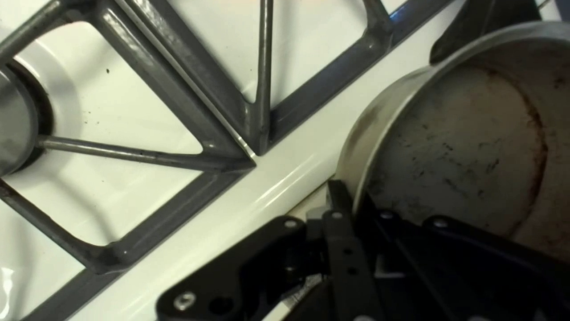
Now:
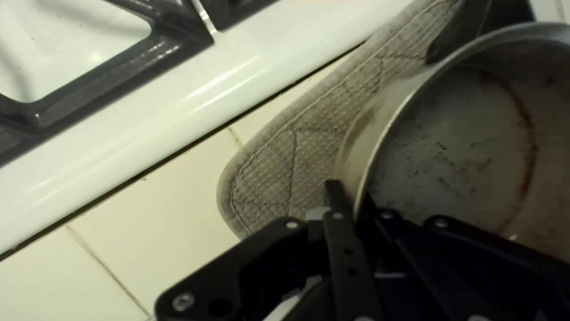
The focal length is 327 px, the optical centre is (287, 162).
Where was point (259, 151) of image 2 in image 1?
hidden
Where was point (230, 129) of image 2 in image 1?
hidden
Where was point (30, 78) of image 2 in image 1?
[107, 215]
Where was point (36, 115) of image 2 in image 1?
[125, 252]
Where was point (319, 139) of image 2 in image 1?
hidden
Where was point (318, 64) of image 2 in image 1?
hidden
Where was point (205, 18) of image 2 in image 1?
[247, 149]
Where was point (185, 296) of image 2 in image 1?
on the gripper
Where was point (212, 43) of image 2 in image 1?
[254, 166]
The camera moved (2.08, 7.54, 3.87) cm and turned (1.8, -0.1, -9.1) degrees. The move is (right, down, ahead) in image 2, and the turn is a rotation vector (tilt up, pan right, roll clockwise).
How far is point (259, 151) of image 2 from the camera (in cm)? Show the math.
In image 1: hidden, so can't triangulate
Depth by eye ~ 19.3 cm
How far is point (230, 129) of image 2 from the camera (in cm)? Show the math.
In image 1: hidden, so can't triangulate
Depth by eye ~ 19.7 cm
